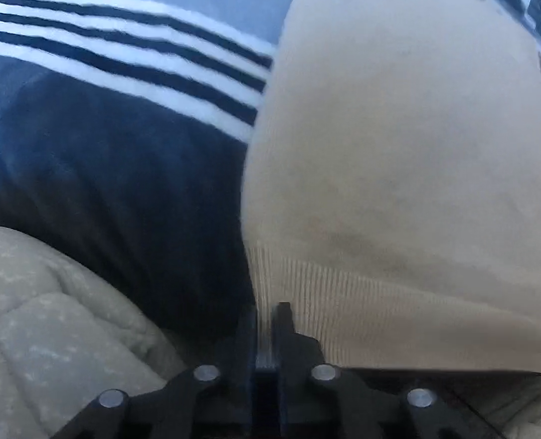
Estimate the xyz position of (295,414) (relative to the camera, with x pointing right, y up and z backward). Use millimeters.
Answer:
(6, -47, -63)

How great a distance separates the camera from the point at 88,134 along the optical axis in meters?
0.125

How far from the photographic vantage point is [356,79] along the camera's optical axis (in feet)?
0.558

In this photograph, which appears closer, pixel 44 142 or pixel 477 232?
pixel 44 142

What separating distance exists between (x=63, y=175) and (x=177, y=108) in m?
0.065

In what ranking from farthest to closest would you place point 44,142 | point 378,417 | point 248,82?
point 248,82
point 44,142
point 378,417

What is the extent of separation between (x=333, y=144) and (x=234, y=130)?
53 mm

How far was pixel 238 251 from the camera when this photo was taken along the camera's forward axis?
0.144 metres

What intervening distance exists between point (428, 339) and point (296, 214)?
12.2cm

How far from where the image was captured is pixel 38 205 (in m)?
0.115

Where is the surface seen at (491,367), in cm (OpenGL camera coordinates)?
(19.0, -12.5, -19.2)

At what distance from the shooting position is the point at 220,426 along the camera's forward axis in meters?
0.061

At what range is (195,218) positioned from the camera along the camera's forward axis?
0.136 metres

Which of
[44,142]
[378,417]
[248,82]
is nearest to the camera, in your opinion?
[378,417]

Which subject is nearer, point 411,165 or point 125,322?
point 125,322

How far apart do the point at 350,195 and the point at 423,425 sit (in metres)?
0.123

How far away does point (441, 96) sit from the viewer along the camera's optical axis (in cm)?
17.5

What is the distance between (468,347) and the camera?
0.181 metres

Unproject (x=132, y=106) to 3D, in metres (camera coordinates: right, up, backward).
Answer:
(-0.068, 0.056, -0.135)

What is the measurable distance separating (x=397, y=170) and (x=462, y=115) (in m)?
0.075

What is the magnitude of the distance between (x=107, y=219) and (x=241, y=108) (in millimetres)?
87

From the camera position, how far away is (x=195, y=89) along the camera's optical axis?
149 millimetres
